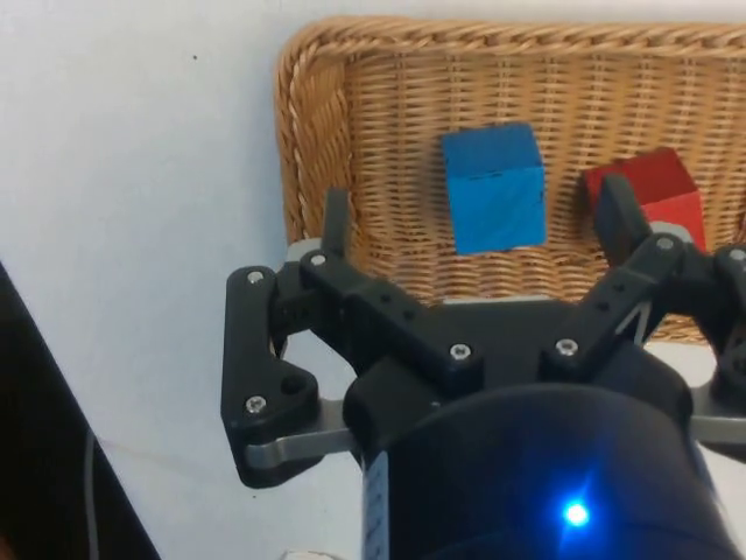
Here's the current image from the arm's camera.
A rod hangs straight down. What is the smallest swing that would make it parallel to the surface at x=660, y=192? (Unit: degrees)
6 deg.
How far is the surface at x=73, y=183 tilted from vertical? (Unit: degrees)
90 deg.
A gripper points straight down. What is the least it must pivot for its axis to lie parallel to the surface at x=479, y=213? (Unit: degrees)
89 deg.
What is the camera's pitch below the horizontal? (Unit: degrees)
53 deg.
